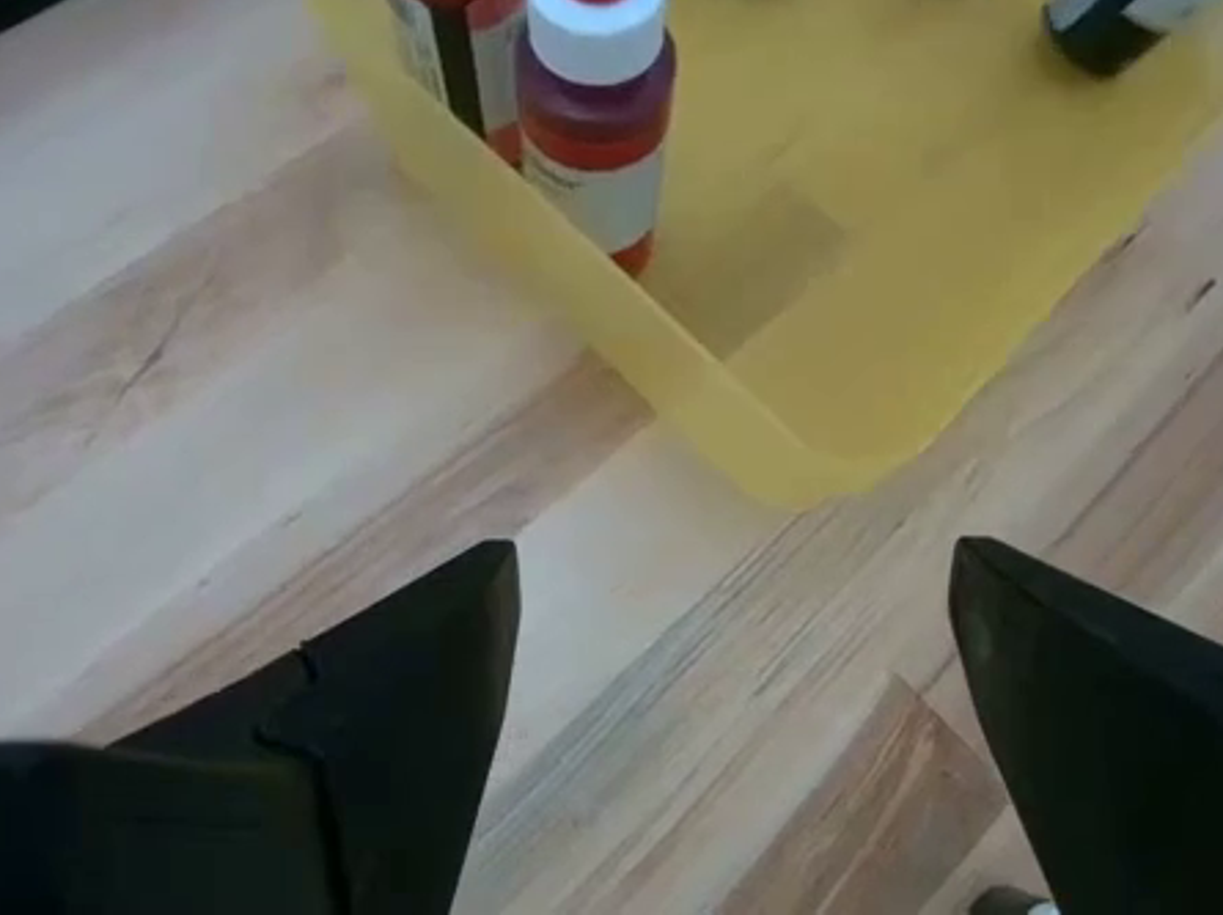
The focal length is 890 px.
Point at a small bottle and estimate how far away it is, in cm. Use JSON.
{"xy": [595, 45], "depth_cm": 16.4}
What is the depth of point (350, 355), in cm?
24.2
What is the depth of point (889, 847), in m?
0.21
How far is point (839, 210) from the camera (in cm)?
27.1
